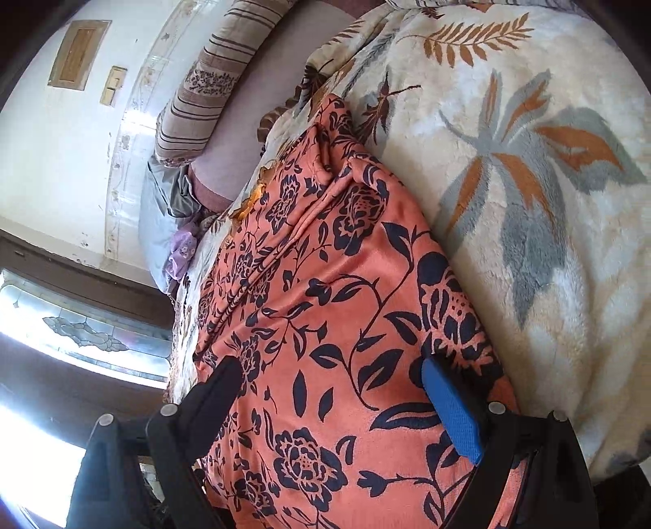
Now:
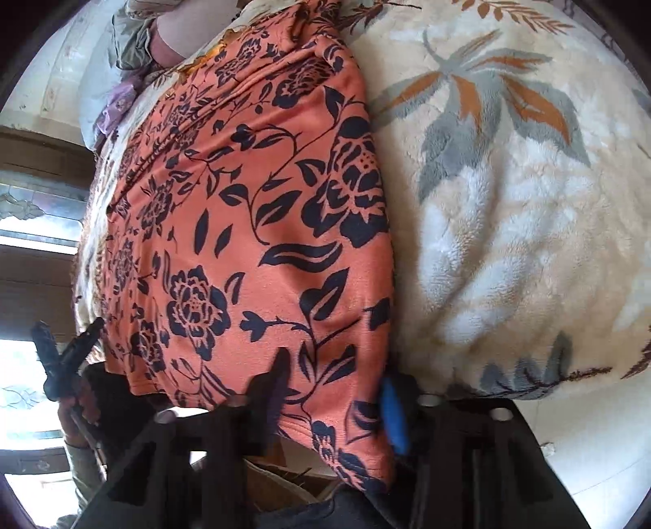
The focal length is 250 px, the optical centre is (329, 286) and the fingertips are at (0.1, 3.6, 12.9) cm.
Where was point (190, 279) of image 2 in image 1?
[296, 439]
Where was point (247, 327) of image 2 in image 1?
[365, 485]
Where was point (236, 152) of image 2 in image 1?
[316, 307]
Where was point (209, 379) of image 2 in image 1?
[327, 525]
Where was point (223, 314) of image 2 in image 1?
[338, 473]
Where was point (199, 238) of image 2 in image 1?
[298, 401]
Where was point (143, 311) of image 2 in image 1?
[248, 463]
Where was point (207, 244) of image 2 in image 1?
[309, 407]
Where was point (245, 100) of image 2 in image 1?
[305, 245]
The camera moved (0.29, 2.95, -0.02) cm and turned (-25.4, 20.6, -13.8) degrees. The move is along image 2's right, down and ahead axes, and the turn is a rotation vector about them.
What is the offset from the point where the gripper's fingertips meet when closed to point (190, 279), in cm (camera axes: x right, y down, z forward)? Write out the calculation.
In image 1: (296, 439)
Lens distortion: too large to triangulate
Depth: about 17.2 cm
Right of the camera: about -10.8 cm
Down from the camera: about -0.5 cm
From the fingertips = (right, down, depth) - fingertips = (-10.8, -0.5, 17.2) - (0.1, 3.6, 12.9) = (-10.9, -4.1, 4.3) cm
Would closing now pinch that exact spot? no
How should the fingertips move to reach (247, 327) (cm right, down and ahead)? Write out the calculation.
In image 1: (365, 485)
Lens distortion: too large to triangulate
Depth: about 14.8 cm
Right of the camera: about -5.1 cm
Down from the camera: about 2.6 cm
From the fingertips = (right, down, depth) - fingertips = (-5.1, 2.6, 14.8) - (0.1, 3.6, 12.9) = (-5.2, -1.0, 1.9) cm
Would closing now pinch that exact spot? no
